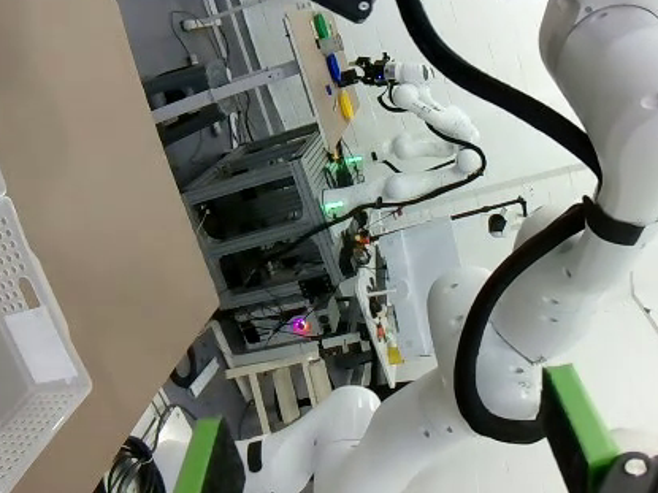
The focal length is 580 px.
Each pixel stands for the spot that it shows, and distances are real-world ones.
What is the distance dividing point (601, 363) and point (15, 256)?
4129mm

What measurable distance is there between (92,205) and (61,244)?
0.097m

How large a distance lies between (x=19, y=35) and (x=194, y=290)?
1.673 feet

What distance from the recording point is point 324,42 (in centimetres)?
245.2

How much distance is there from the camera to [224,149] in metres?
3.072

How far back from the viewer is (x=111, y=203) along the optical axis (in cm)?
78.4

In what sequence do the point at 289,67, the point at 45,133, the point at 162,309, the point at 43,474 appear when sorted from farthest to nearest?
the point at 289,67 > the point at 162,309 > the point at 45,133 > the point at 43,474

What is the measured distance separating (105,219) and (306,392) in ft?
8.152

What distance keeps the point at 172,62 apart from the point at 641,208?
3.174m

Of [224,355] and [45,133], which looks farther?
[224,355]

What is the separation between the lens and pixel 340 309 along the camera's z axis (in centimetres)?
272.2

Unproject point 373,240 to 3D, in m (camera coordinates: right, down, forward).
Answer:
(0.202, -0.029, 2.629)

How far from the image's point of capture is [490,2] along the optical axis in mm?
3751

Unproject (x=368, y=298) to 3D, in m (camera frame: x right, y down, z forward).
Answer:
(0.172, 0.229, 2.513)

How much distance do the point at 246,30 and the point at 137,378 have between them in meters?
3.542

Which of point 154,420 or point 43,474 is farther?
point 154,420

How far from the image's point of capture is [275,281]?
2.700m

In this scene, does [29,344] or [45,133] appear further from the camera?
[45,133]

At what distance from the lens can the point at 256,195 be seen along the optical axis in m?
2.535

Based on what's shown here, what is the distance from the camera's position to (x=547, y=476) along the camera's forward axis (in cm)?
301.2

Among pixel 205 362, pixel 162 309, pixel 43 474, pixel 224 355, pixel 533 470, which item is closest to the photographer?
pixel 43 474

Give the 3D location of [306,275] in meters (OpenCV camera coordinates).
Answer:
(-0.103, 0.131, 2.645)

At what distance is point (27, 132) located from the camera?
0.630 meters
